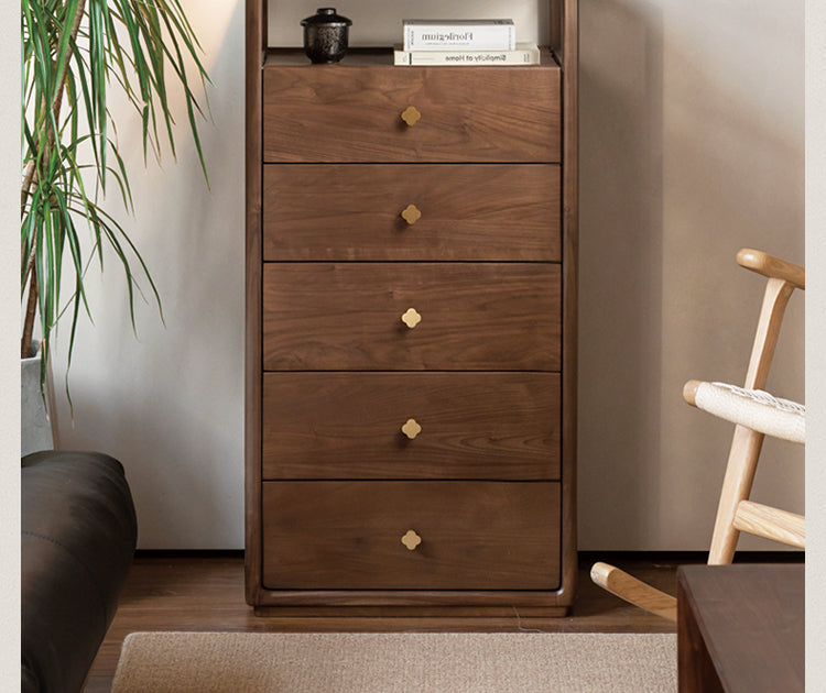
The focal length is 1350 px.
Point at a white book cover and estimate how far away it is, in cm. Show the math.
Location: (469, 56)
Edge pixels: (393, 57), (539, 55)
Apparent span = √((539 - 393)² + (57 - 55)²) = 146 px
True span ≈ 26.7 cm
Distance = focal length · true span / apparent span = 1350 · 26.7 / 146 = 246.9 cm
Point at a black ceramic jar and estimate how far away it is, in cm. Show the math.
Location: (325, 35)
Edge pixels: (323, 62), (328, 8)
Apparent span = √((328 - 323)² + (62 - 8)²) = 54 px
True span ≈ 10.0 cm
Distance = focal length · true span / apparent span = 1350 · 10.0 / 54 = 250.0 cm
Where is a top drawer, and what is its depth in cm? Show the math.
Location: (433, 94)
Edge pixels: (263, 113), (558, 113)
Apparent span = 558 - 263 = 295 px
True span ≈ 53.3 cm
Distance = focal length · true span / apparent span = 1350 · 53.3 / 295 = 243.9 cm
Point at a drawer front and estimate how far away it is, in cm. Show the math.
Location: (401, 446)
Edge pixels: (262, 424), (560, 426)
Apparent span = √((560 - 262)² + (426 - 424)²) = 298 px
True span ≈ 55.2 cm
Distance = focal length · true span / apparent span = 1350 · 55.2 / 298 = 250.1 cm
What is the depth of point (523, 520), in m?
2.528
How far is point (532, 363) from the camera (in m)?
2.495
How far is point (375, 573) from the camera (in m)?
2.541
